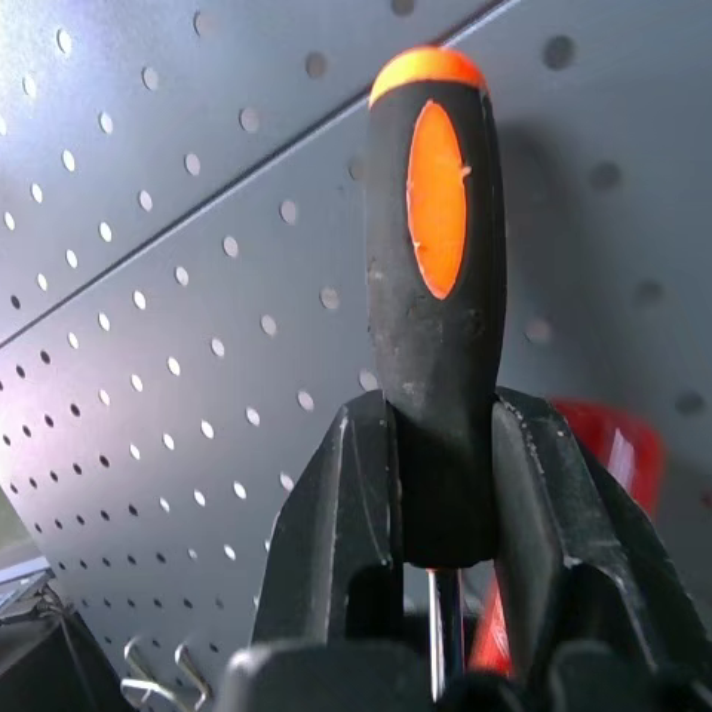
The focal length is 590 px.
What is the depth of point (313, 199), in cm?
13.8
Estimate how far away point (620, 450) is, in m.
0.096
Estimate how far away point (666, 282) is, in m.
0.107
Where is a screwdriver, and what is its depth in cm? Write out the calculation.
Location: (432, 298)
Edges: (379, 373), (496, 371)
Size in pixels = √((496 - 379)² + (373 - 371)²) = 117 px
Physical size ≈ 1.7 cm
Distance = focal length × physical size / size in pixels = 590 × 1.7 / 117 = 8.6 cm
